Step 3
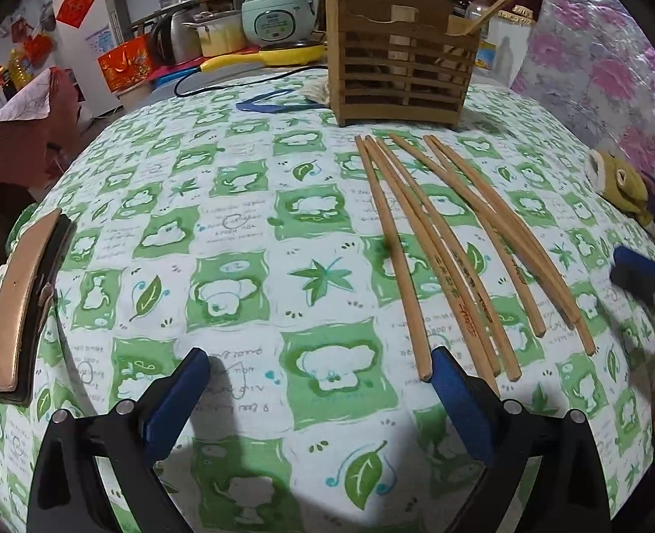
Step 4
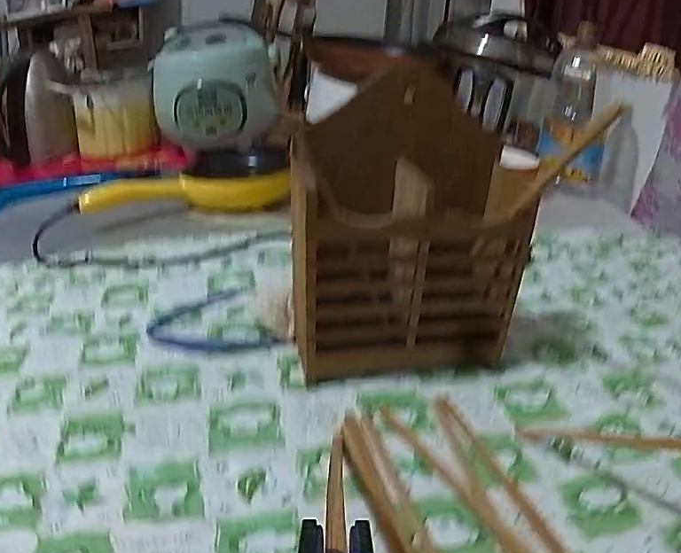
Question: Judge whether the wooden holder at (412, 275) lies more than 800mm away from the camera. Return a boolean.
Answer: False

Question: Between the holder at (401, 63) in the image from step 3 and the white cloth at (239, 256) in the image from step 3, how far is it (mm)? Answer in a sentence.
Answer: It's about 228mm.

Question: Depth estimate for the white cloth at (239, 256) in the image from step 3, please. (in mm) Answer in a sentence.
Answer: The white cloth at (239, 256) in the image from step 3 sits about 144mm away.

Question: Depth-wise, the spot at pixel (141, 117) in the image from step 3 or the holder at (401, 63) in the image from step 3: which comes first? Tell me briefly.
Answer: The holder at (401, 63) in the image from step 3.

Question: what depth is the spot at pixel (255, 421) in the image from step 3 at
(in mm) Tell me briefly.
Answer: Close to 94mm.

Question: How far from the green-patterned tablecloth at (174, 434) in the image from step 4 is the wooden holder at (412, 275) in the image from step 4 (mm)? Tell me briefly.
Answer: Around 173mm.

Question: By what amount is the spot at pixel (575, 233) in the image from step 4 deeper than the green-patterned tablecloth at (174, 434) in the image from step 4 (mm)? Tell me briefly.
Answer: About 349mm further away.

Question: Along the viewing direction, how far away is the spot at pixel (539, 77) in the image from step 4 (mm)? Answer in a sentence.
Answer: It's 910mm away.

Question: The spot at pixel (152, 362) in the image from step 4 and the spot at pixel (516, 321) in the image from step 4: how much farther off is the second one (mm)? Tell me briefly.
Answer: Approximately 79mm.

